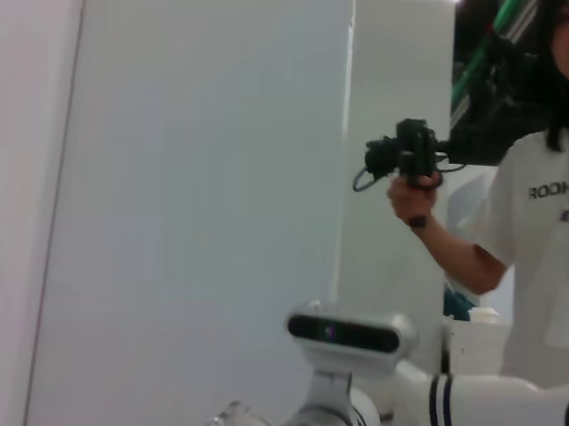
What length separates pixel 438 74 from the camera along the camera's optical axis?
178.0 cm

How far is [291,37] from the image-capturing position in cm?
83.8

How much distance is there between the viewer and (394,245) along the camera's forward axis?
1747 millimetres

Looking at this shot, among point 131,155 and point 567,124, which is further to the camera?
point 567,124

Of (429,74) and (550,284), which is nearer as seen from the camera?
(550,284)

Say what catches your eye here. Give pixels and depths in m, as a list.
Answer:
- person (547, 189): 1.098 m

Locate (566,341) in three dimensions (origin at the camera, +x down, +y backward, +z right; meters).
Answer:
(0.200, -0.990, 0.437)

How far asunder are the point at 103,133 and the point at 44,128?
0.238ft

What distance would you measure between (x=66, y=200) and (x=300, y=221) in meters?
0.31

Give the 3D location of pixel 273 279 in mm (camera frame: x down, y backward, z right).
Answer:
(87, -823, -14)

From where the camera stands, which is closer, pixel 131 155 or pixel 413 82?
pixel 131 155

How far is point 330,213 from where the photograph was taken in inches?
32.50

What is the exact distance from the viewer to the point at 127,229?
0.83m

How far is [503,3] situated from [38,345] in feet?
13.69

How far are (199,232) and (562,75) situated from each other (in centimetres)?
70.7

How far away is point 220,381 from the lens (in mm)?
816

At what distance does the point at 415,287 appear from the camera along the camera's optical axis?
1736mm

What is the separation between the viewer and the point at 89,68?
2.775ft
